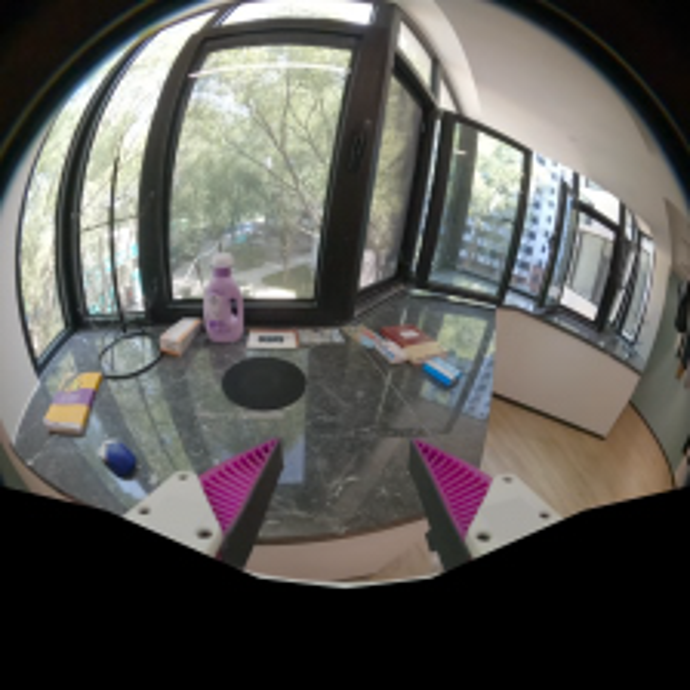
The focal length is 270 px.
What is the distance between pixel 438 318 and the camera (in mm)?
1230

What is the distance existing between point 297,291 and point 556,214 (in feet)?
6.425

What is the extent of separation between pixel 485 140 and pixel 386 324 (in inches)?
51.88

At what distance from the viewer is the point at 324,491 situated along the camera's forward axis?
1.374 ft

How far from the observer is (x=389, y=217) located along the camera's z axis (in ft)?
3.912

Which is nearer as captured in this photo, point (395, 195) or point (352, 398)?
point (352, 398)

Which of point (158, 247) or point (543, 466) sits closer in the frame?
point (158, 247)

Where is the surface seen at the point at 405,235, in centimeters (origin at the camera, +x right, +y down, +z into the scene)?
(33.6, -61.2, 141.3)

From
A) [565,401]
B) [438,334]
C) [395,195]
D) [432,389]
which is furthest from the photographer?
[565,401]

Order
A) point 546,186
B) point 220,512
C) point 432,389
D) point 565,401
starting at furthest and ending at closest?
point 565,401 → point 546,186 → point 432,389 → point 220,512

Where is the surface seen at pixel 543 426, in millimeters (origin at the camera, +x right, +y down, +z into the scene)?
(1826, 760, 1885)

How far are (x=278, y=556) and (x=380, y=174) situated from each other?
1275 millimetres

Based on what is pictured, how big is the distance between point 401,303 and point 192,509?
1339mm

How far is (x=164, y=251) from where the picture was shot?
69.9 cm

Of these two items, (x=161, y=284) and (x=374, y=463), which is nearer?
(x=374, y=463)

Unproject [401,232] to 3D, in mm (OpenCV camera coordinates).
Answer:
(313, -618, 1384)

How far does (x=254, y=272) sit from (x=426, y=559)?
1.460 meters

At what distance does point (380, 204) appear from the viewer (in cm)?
106.8

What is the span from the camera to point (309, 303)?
0.933 m

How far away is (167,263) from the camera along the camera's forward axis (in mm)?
736

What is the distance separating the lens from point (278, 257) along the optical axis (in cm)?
86.4

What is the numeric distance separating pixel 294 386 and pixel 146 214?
2.357 feet

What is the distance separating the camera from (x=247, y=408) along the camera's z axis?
56.9 cm
